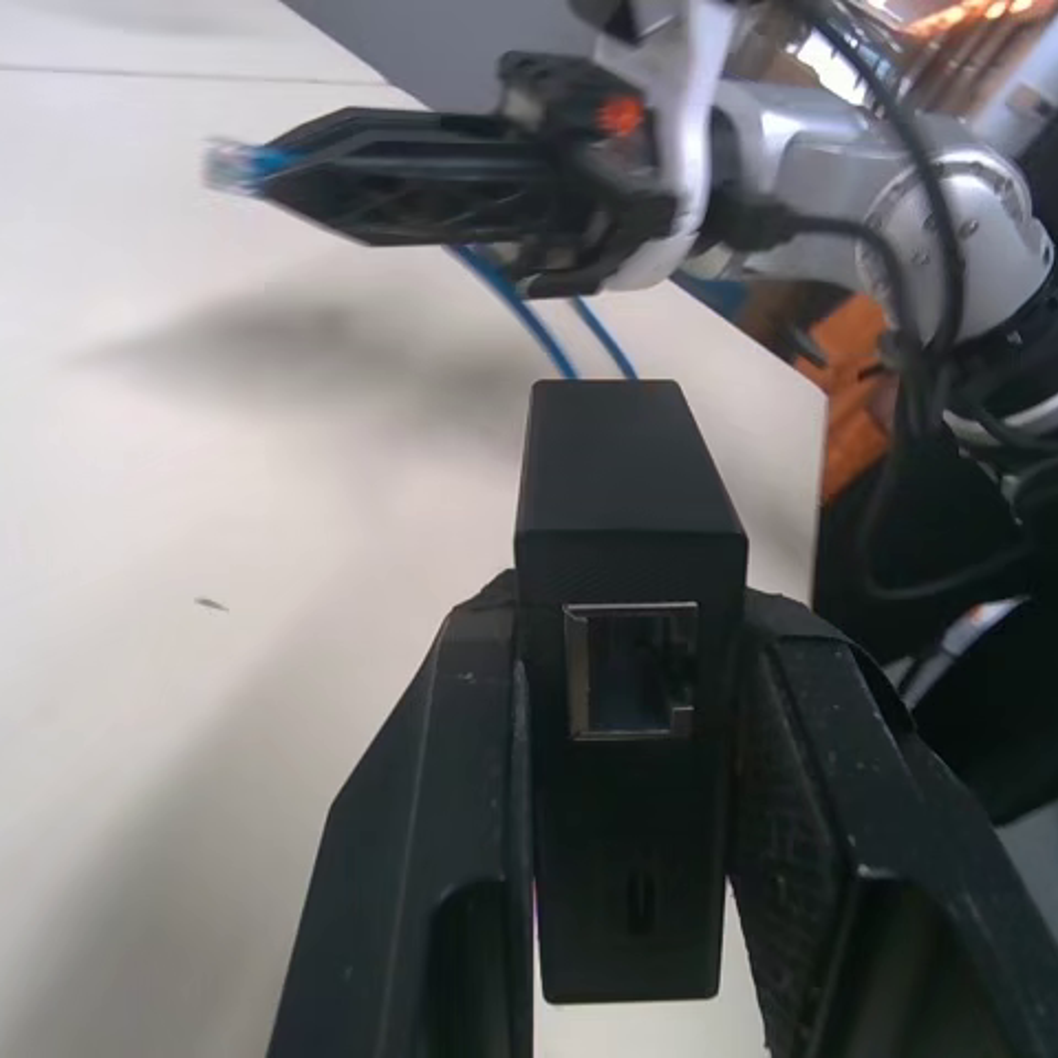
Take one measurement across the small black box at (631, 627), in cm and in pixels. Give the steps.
Physical span ≈ 7.2 cm
Opposite edges: (631, 382), (631, 999)
Apparent span = 999 − 382 = 617 px
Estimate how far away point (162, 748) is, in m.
0.171
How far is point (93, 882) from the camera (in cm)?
14.7
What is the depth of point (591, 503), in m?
0.080
